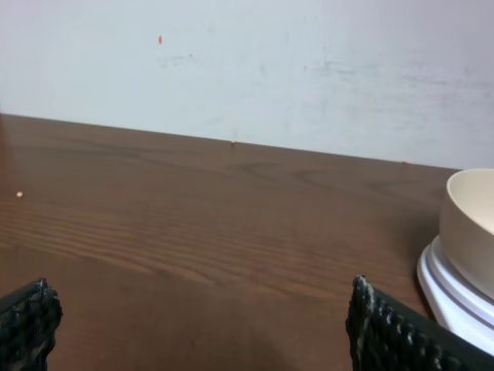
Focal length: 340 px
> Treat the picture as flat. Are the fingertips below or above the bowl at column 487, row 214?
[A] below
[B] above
A
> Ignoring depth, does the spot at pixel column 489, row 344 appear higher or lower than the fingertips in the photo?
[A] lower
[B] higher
A
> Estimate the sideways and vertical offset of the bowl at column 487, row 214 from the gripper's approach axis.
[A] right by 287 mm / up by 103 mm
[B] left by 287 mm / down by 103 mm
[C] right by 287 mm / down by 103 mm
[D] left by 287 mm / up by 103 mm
C
